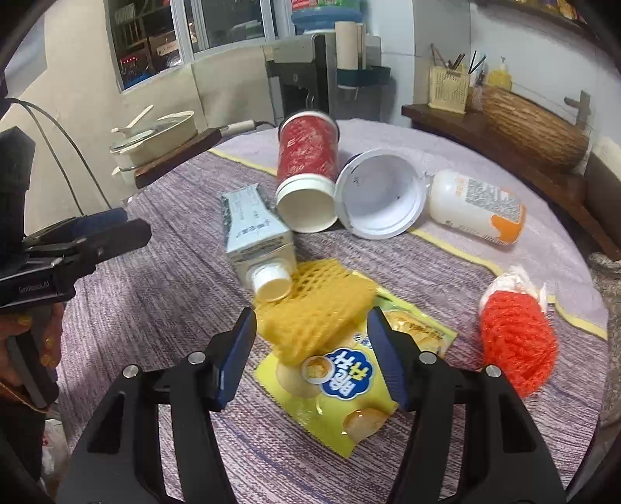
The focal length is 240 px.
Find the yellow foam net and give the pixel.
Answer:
(314, 306)

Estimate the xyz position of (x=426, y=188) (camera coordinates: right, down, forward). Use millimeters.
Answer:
(112, -60, 207)

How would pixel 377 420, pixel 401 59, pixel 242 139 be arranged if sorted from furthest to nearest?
pixel 401 59
pixel 242 139
pixel 377 420

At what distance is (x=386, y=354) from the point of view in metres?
0.088

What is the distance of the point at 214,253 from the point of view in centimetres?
24.1

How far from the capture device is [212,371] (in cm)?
7.1

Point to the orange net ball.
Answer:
(516, 341)

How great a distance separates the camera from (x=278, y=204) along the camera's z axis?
0.705 feet

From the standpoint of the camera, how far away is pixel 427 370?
6.7 centimetres

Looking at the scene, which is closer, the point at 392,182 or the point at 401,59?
the point at 392,182

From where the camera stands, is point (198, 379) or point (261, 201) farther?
point (261, 201)

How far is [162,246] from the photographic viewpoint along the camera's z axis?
258mm

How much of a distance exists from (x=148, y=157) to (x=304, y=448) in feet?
2.149

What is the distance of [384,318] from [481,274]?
15.8 centimetres

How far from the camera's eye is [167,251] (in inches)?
9.90

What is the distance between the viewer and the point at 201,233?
265mm

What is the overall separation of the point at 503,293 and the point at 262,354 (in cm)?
18.2

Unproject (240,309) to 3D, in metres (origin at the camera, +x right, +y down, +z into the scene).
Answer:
(-0.061, 0.050, 0.194)

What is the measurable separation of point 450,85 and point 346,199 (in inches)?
28.32
